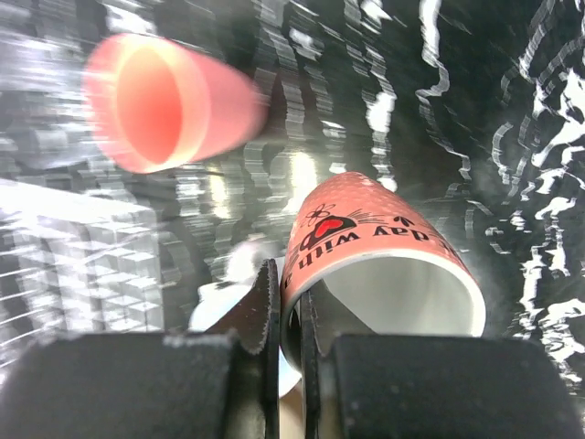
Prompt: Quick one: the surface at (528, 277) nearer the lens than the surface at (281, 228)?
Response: Yes

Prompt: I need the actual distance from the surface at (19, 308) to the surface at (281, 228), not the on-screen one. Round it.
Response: About 0.47 m

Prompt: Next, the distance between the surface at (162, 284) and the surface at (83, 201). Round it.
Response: About 0.14 m

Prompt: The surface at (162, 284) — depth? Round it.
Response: About 0.40 m

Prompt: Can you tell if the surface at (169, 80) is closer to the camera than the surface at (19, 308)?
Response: Yes

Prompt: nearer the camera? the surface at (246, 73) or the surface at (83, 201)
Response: The surface at (246, 73)

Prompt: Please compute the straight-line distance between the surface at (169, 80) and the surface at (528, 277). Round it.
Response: About 0.29 m

